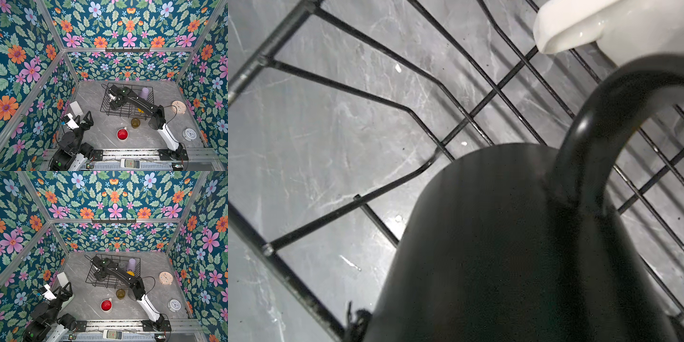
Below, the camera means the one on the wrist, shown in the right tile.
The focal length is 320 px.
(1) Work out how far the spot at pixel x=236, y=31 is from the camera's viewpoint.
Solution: around 26.8 cm
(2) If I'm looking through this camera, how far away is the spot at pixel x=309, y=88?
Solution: around 26.0 cm
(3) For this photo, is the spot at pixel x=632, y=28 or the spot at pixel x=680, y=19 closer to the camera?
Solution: the spot at pixel x=680, y=19
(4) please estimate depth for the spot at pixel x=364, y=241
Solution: around 26.6 cm
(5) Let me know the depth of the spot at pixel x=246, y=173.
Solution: around 28.2 cm
